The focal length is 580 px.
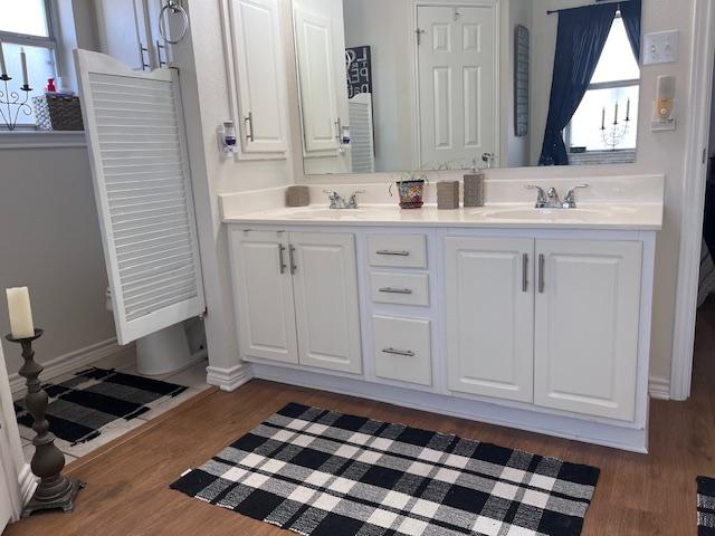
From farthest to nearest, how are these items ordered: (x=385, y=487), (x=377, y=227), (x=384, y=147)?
1. (x=384, y=147)
2. (x=377, y=227)
3. (x=385, y=487)

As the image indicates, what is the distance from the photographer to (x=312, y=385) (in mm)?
2652

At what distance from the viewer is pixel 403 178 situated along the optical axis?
2.74 m

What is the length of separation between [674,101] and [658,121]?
0.08m

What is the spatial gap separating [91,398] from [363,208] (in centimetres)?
155

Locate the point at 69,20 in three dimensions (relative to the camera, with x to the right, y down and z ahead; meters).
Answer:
(-1.49, -1.28, 2.98)

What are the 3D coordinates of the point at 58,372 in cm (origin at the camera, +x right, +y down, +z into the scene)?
(-152, 53, 294)

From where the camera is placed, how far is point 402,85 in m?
2.69

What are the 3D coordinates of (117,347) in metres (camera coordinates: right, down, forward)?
(-1.35, 0.45, 3.25)

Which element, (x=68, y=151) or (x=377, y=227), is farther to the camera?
(x=68, y=151)

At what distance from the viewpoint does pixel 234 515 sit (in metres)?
1.76

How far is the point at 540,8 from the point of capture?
2330mm

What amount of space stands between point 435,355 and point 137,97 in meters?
1.54

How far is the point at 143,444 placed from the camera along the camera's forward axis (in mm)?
2227

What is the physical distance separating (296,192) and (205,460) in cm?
140

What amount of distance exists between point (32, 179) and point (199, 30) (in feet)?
3.71

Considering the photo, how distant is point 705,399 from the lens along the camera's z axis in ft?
7.64

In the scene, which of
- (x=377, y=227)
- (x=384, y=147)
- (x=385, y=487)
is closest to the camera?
(x=385, y=487)

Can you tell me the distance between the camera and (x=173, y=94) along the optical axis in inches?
95.7

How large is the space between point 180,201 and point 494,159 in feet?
4.54

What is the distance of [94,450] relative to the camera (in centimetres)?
220

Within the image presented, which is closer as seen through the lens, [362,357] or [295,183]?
[362,357]

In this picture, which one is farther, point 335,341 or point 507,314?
point 335,341
